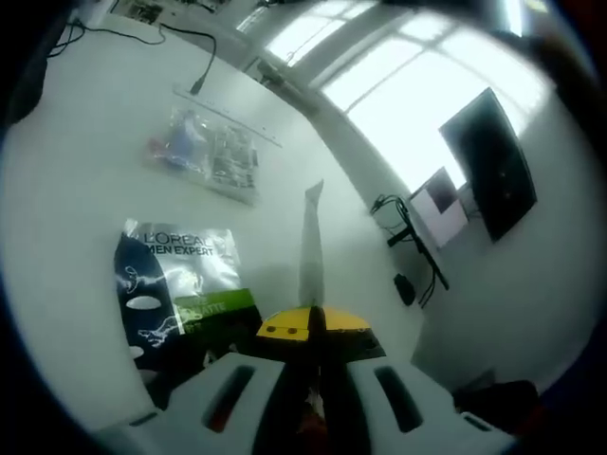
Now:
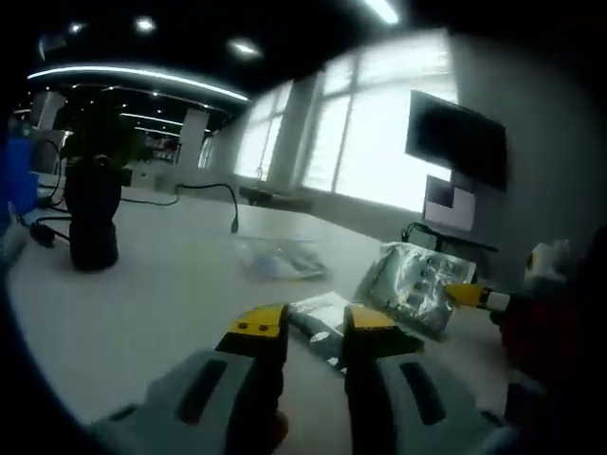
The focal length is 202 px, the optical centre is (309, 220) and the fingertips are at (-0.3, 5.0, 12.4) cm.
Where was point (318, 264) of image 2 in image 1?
[248, 180]
